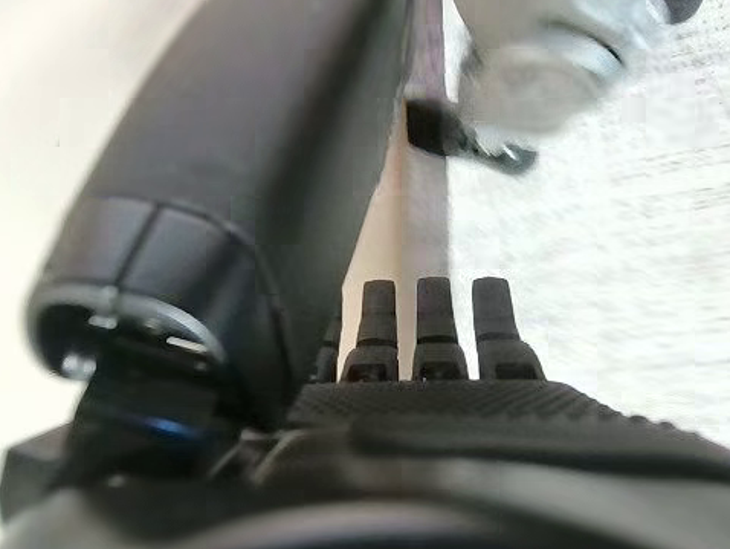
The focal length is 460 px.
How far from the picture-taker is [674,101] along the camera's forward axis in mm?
617

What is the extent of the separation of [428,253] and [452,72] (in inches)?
10.57

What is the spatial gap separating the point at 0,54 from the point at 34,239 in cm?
9.4

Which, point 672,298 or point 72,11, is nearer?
point 72,11

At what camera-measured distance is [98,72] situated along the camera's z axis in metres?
0.238

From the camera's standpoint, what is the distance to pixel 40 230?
22.9 cm

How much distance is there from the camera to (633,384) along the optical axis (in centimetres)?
65.0

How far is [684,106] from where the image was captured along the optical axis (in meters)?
0.615

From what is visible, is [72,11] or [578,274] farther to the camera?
[578,274]

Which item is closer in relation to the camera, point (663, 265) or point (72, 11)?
point (72, 11)

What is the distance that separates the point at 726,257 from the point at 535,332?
0.264 m

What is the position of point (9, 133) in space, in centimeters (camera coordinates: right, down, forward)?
(-17.6, -7.0, 22.8)

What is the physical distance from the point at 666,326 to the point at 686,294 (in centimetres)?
5.0

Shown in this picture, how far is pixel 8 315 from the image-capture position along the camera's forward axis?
0.225 meters

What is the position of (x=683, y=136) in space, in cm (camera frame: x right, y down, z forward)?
(42.7, -18.5, 61.8)

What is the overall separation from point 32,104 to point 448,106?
562 mm

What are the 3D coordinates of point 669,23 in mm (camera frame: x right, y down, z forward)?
(406, -334, 610)

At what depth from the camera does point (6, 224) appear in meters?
0.226

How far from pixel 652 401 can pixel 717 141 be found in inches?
14.19

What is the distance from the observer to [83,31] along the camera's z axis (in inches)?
9.30

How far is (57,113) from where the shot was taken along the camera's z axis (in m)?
0.232
